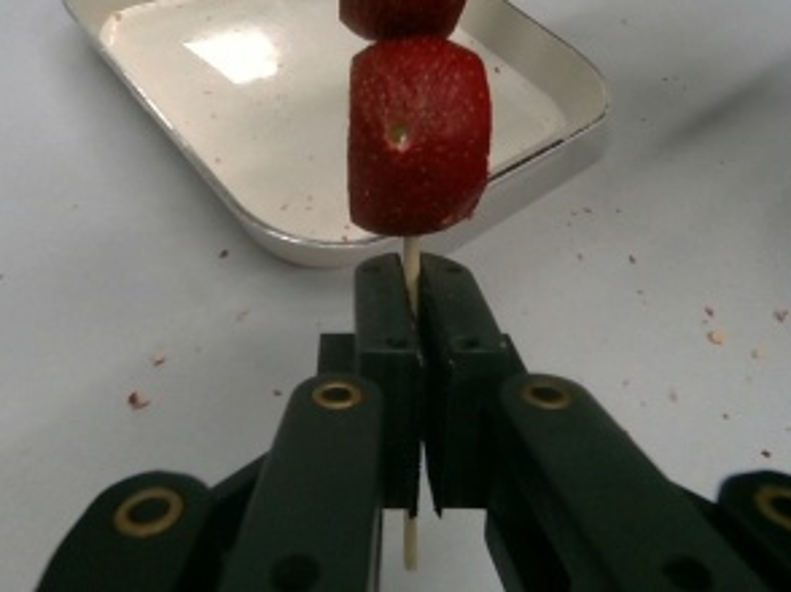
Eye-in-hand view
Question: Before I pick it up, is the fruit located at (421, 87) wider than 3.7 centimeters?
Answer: No

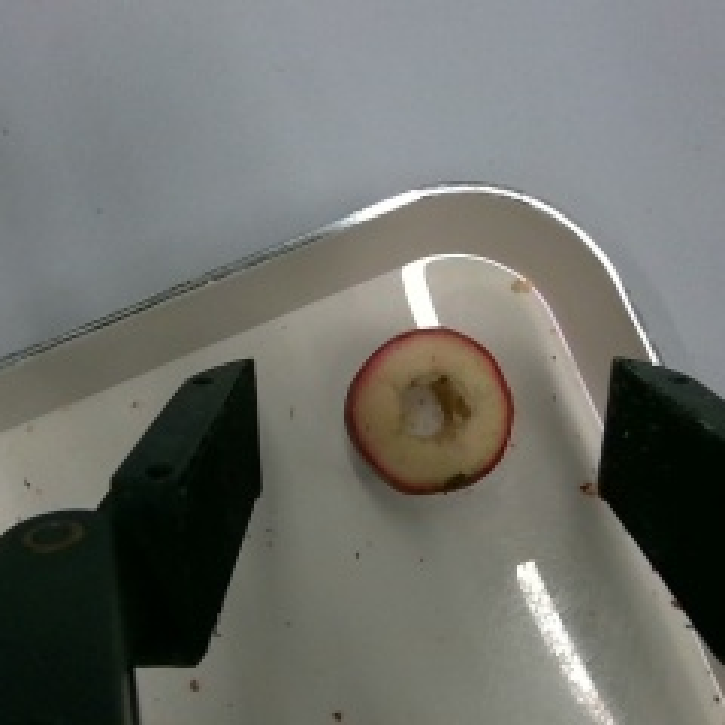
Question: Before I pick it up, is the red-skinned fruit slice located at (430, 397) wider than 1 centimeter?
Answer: Yes

